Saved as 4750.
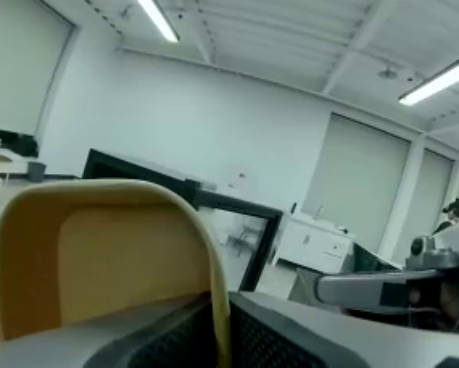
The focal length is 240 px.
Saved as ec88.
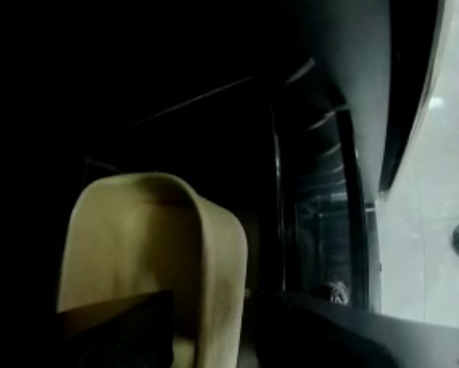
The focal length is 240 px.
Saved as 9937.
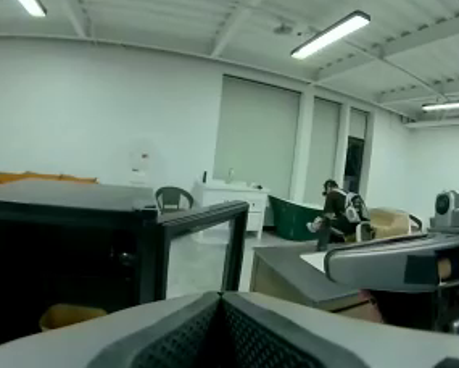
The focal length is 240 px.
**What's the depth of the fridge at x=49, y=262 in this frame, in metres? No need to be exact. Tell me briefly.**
Roughly 0.4 meters from the viewpoint.

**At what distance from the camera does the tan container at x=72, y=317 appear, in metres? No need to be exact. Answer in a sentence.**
It's roughly 0.5 meters from the lens.

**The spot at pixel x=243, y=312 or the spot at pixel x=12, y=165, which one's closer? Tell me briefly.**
The spot at pixel x=243, y=312.

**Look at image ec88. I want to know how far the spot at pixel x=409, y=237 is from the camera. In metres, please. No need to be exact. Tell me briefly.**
Around 0.7 meters.

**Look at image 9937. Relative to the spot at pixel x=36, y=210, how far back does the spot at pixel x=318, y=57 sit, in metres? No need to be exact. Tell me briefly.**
Approximately 3.0 meters.

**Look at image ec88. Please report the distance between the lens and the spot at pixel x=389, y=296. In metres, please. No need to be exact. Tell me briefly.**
Close to 0.6 meters.

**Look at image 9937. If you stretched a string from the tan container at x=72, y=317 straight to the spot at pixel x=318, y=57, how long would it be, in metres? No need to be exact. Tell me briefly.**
Straight line: 4.1 meters.

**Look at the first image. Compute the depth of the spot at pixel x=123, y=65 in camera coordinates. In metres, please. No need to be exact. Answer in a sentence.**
The spot at pixel x=123, y=65 sits about 4.0 meters away.

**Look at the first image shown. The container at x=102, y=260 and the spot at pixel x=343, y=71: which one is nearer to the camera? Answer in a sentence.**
The container at x=102, y=260 is nearer.

